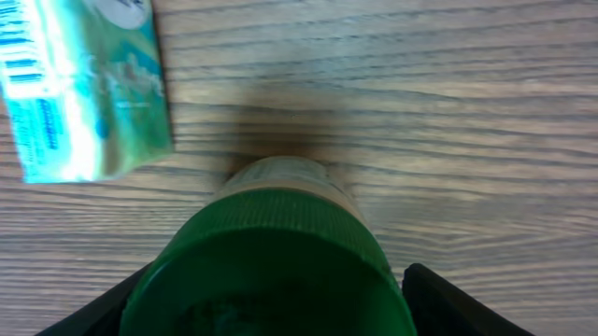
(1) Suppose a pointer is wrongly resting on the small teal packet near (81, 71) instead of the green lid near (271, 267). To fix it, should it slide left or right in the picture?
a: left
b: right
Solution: b
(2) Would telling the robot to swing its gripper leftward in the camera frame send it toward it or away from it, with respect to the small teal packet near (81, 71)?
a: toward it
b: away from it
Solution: a
